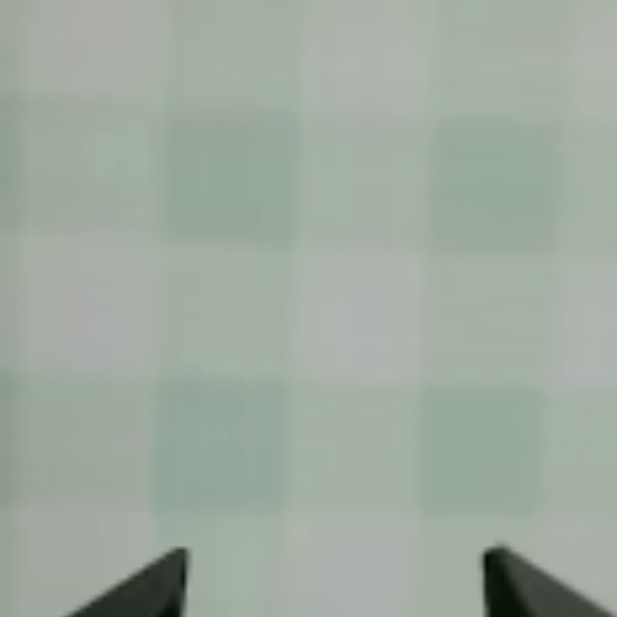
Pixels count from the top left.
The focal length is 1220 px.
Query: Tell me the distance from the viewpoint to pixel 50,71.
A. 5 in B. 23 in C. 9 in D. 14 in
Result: D
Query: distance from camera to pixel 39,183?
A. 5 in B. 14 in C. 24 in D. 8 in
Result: B
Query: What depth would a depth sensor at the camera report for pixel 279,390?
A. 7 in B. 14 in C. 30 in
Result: B
